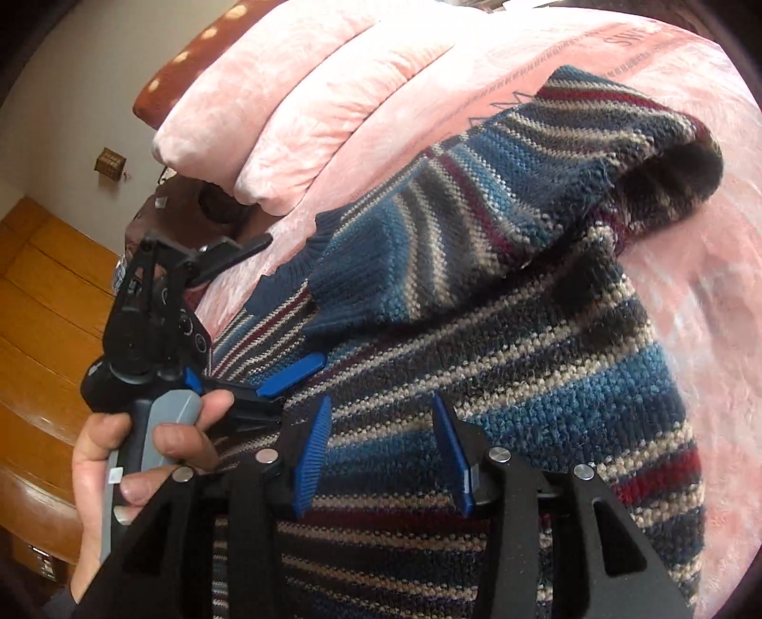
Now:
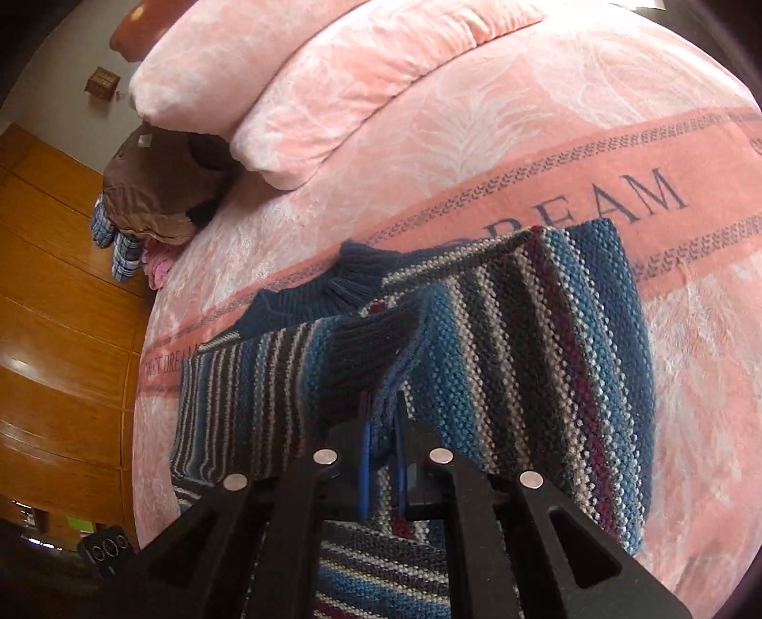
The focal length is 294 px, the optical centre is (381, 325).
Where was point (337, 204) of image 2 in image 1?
[316, 206]
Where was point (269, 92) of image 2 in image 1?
[259, 142]
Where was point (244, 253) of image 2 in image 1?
[251, 268]
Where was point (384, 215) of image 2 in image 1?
[345, 196]
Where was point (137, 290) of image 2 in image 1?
hidden
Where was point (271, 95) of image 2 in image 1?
[260, 143]
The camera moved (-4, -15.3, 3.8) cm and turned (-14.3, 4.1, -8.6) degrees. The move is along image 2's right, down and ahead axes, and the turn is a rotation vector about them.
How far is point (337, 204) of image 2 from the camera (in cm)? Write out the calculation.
Match in image 1: (316, 206)
Lens distortion: too large to triangulate
Depth ≈ 30.5 cm
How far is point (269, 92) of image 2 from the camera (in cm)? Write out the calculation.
Match in image 1: (259, 142)
Lens distortion: too large to triangulate
Depth ≈ 26.7 cm
